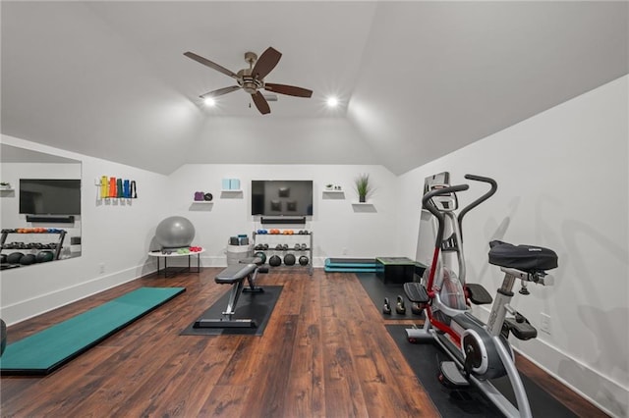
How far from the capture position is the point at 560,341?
177 centimetres

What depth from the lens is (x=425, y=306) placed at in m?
2.24

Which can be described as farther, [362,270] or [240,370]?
[362,270]

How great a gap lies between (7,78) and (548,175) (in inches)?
188

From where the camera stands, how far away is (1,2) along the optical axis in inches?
69.6

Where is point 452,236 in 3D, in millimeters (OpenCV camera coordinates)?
(1211, 246, 2064)

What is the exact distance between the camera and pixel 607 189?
1.50 metres

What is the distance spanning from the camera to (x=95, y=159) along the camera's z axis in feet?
11.9

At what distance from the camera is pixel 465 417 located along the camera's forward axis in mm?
1464

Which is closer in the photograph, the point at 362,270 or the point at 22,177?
the point at 22,177

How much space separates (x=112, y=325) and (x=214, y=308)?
1028 millimetres

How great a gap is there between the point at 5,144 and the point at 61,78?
3.37ft

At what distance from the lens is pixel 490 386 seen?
5.12 feet

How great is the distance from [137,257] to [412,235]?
525 centimetres

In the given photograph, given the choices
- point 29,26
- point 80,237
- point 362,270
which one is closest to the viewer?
point 29,26

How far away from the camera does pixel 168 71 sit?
3.04 meters

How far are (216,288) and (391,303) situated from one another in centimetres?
274

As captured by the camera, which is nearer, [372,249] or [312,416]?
[312,416]

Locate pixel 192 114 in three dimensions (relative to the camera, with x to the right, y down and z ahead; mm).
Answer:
(-2191, -1698, 4215)

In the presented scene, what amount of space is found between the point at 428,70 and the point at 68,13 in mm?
3292

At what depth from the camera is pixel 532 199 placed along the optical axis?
2.00 meters

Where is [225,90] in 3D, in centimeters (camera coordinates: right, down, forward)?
(-104, -139, 276)

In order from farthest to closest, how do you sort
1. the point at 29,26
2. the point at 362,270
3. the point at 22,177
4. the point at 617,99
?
the point at 362,270
the point at 22,177
the point at 29,26
the point at 617,99
